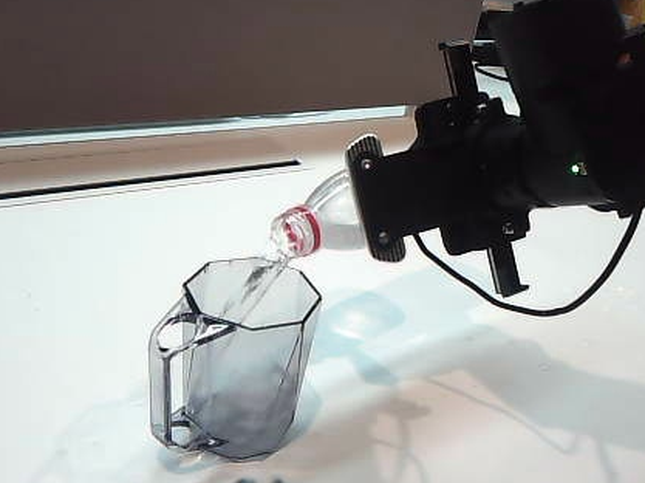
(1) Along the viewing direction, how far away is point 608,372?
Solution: about 58 centimeters
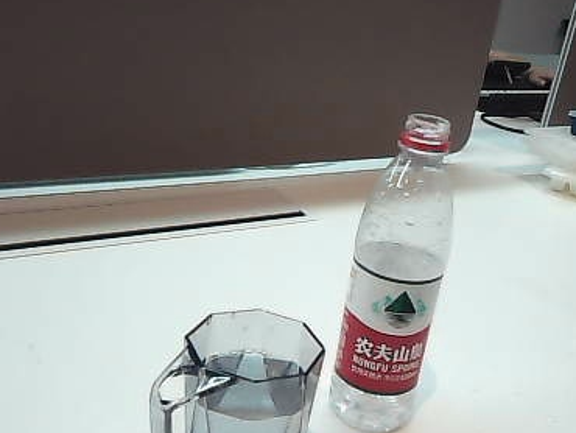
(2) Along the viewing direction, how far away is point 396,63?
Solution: about 106 centimeters
